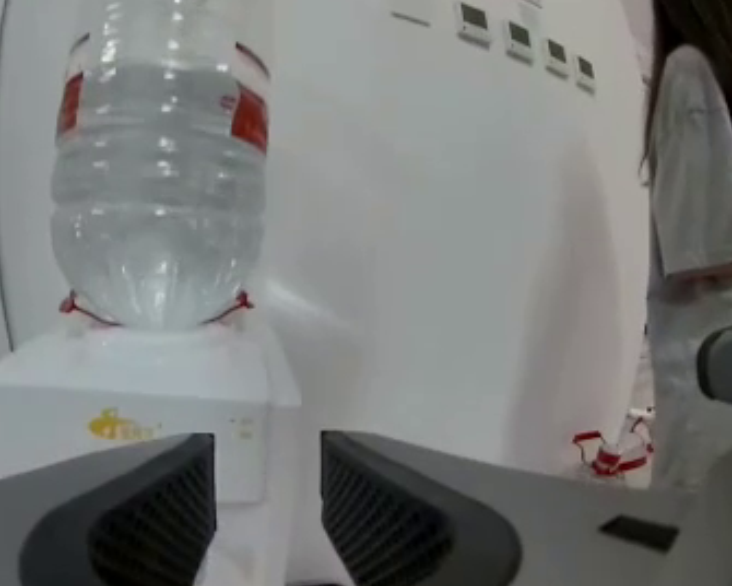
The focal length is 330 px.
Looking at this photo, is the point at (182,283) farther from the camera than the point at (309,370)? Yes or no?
No.
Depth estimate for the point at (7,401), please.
Approx. 16.8 cm.
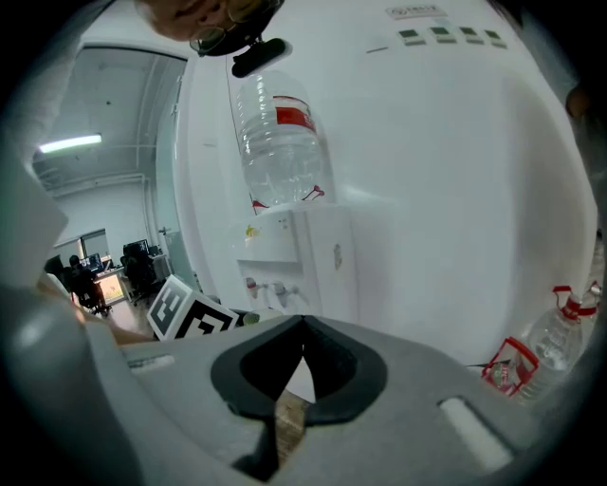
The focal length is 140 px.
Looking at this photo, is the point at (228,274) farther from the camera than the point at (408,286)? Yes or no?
Yes.
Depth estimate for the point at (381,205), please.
Approx. 41.7 cm.
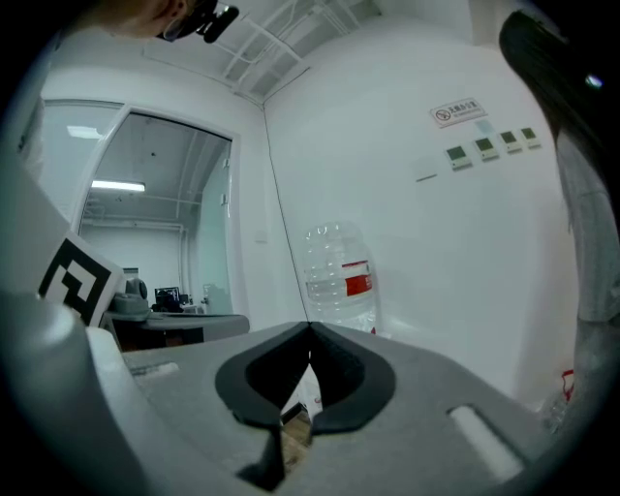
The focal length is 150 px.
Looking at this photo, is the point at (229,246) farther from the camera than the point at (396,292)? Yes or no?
Yes.
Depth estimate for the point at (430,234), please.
Approx. 46.0 cm.
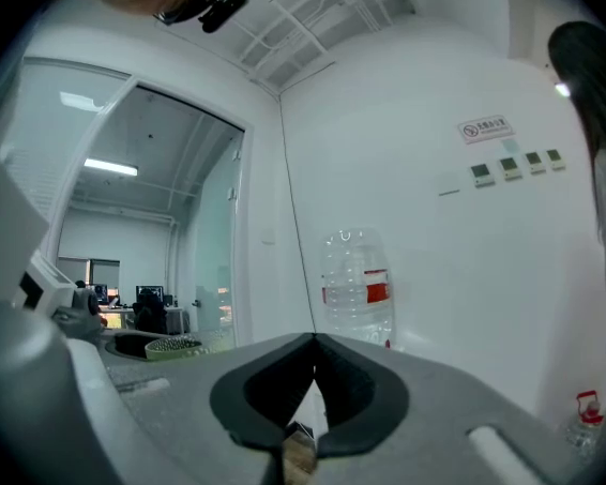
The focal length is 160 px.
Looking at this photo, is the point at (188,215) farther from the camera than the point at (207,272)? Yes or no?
Yes.
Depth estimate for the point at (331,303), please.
Approx. 52.3 cm.
